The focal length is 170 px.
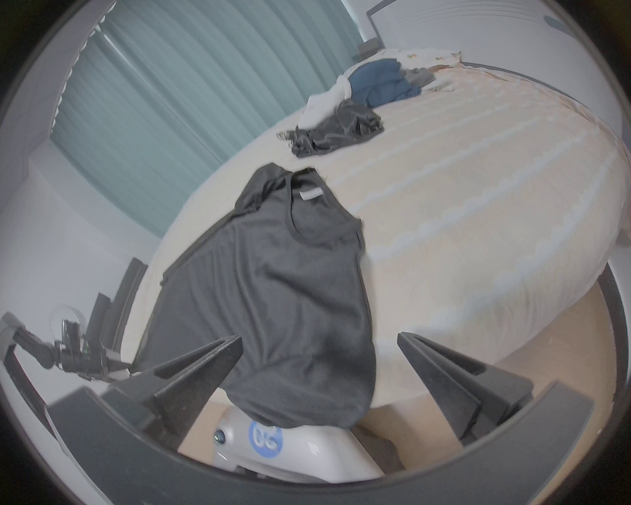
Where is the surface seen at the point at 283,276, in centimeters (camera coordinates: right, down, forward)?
(-3.7, 2.7, 19.6)

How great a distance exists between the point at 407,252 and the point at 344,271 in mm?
61

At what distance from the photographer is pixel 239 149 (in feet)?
4.673

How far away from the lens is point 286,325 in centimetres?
15.8

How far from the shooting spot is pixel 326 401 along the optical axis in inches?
4.22

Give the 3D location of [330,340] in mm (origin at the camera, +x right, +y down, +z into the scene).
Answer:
(13, 73, 132)

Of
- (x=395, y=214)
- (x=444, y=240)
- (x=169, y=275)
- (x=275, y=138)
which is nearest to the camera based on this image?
(x=444, y=240)

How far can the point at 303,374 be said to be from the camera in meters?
0.124

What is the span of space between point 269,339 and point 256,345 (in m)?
0.019

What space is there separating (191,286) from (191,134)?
1731 mm

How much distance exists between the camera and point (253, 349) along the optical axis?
0.161 m

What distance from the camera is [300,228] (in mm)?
235

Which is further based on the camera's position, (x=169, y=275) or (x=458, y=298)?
(x=169, y=275)

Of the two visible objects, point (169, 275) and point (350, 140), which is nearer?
point (350, 140)

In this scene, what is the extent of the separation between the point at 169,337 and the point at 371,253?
41.9cm

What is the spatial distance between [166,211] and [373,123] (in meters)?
2.539

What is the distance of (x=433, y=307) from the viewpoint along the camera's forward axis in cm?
11.0

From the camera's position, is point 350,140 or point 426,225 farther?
point 350,140

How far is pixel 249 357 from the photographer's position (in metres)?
0.159

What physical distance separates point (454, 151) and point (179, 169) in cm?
219.9

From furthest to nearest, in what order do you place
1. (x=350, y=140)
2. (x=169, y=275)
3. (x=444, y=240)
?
1. (x=169, y=275)
2. (x=350, y=140)
3. (x=444, y=240)

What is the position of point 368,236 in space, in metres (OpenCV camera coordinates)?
(0.056, -0.017, 0.174)

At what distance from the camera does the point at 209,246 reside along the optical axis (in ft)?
1.224
